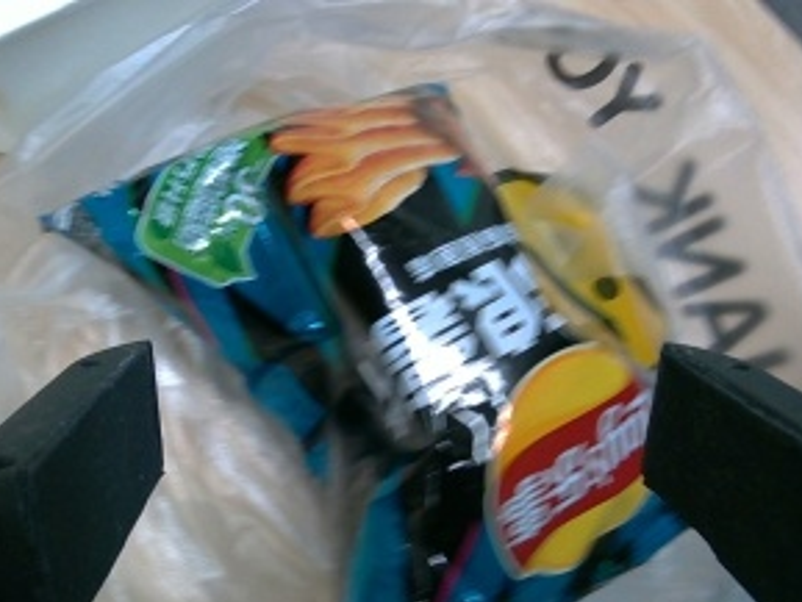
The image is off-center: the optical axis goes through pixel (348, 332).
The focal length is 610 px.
Compute the position of the packet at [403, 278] relative to the camera in cm. Axis convention: x forward, y right, z up. (14.6, 1.3, 1.3)
From the gripper camera's point of view, where exactly is the green label? Please answer with x, y, z in cm using the axes x forward, y right, z up. (17.7, -4.2, 3.5)
